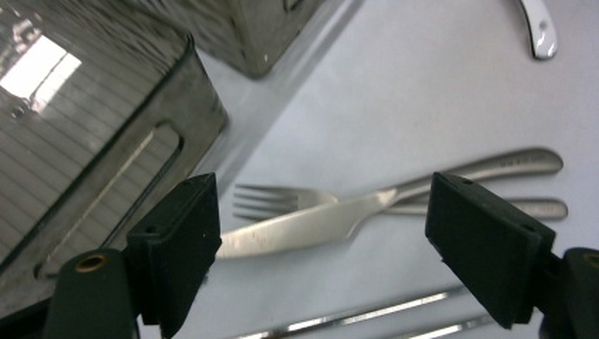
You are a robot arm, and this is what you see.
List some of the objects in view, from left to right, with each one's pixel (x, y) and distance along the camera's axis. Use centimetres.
1. transparent gray plastic bin: [106, 106]; 20.8 cm
2. transparent gray plastic bin: [250, 36]; 16.9 cm
3. silver fork: [253, 202]; 18.7 cm
4. shiny silver utensil handle: [349, 317]; 16.8 cm
5. shiny silver utensil handle: [529, 160]; 18.6 cm
6. shiny silver utensil handle: [544, 44]; 20.5 cm
7. shiny silver utensil handle: [550, 209]; 18.0 cm

